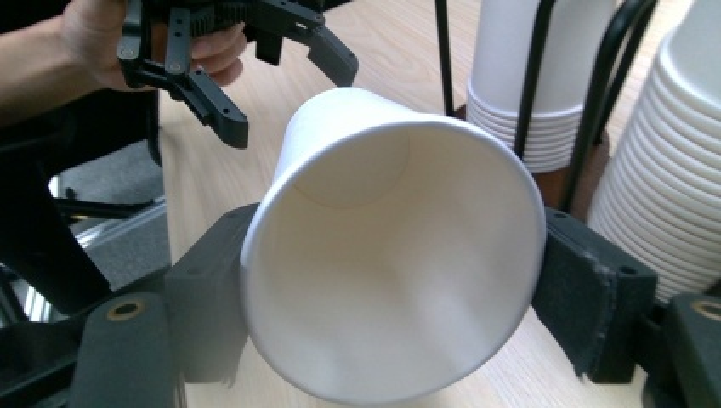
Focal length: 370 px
What is the range offset of point [60, 254] behind point [664, 186] in cm? Answer: 29.6cm
What is the range offset of point [232, 206] behind point [553, 155] in cm? Answer: 6.7cm
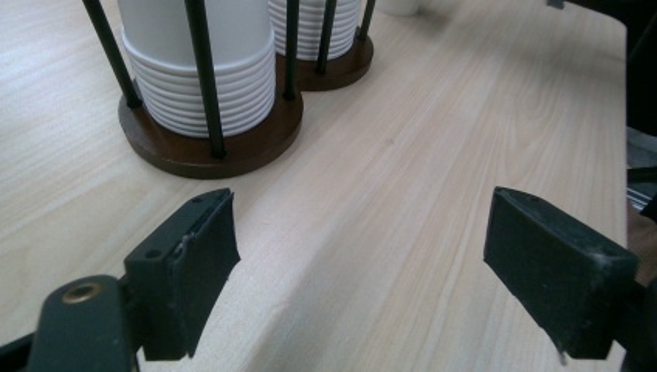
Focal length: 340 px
What is the range offset of point [33, 141] behind point [560, 281] in cm? Answer: 11.4cm
